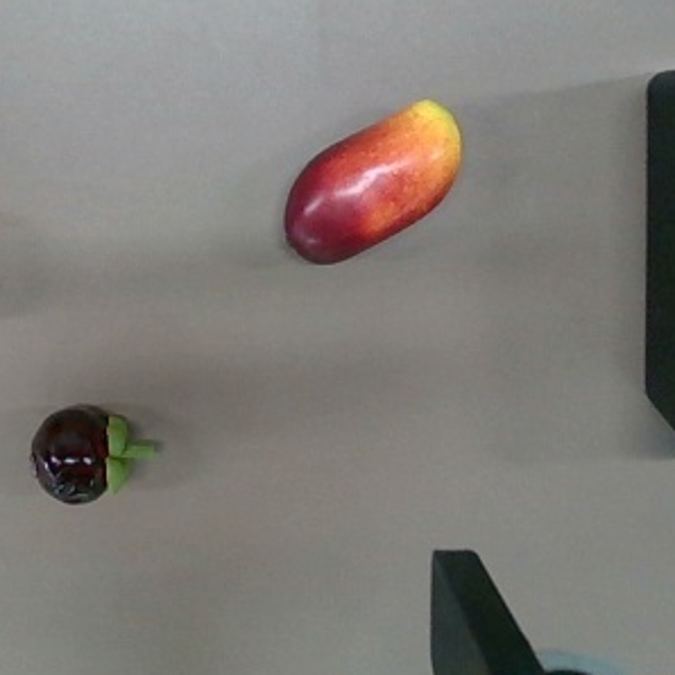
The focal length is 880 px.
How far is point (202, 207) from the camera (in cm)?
56.3
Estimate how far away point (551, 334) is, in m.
0.579
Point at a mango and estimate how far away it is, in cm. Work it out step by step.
Pixel: (379, 177)
Edges: (286, 228), (460, 141)
Size in pixels = √((460 − 286)² + (228 − 141)²) = 195 px
True size ≈ 11.4 cm
Distance from the camera = focal length × true size ÷ size in pixels = 880 × 11.4 ÷ 195 = 51.4 cm
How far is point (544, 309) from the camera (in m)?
0.576
